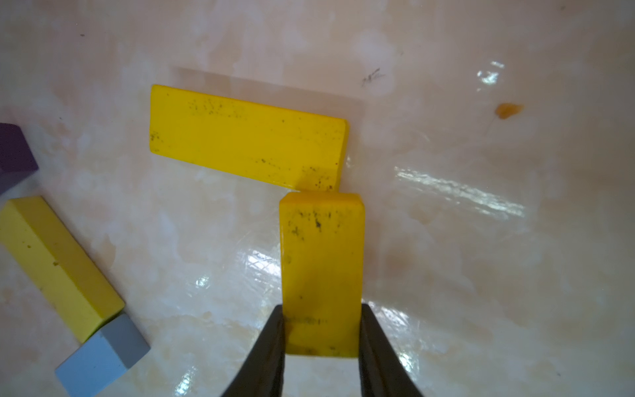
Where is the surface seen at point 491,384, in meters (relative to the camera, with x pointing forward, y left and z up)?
(0.105, -0.082, -0.084)

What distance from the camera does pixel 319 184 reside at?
0.305ft

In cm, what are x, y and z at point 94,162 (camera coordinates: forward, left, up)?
(13.6, 13.7, 1.8)

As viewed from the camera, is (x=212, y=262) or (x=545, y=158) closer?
(x=545, y=158)

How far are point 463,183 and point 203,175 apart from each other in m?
0.128

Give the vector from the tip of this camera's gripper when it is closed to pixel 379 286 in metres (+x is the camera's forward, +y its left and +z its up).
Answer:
(0.015, -0.030, 0.008)

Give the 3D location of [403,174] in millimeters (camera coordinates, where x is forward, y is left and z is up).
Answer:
(100, -39, 8)

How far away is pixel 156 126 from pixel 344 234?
0.327 ft

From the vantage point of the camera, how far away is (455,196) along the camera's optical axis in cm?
9.7

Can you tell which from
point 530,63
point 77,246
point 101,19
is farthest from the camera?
point 77,246

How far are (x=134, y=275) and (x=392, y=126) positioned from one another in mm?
174

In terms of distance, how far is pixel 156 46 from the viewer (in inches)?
4.61

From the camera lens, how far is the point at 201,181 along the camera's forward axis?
0.122 m

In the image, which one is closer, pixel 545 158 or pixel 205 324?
pixel 545 158

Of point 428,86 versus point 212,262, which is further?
point 212,262

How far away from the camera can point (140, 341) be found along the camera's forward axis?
0.145m

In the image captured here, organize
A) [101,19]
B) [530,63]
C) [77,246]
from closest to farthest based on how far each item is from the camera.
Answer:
[530,63] → [101,19] → [77,246]

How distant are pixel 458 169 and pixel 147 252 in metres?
0.176

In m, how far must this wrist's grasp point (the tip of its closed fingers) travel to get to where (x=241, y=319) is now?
0.059

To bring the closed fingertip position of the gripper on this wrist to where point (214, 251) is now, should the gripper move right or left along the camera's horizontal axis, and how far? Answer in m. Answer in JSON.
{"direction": "left", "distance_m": 0.059}

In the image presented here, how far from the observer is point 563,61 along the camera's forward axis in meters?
0.084

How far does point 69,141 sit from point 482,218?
0.233 meters

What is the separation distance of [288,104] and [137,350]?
0.564 ft

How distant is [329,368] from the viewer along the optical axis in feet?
0.400

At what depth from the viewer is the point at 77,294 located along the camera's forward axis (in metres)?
0.135

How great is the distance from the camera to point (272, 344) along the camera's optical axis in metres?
0.073

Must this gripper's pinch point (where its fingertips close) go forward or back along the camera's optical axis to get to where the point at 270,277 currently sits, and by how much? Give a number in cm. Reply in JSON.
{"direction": "forward", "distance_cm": 2.7}
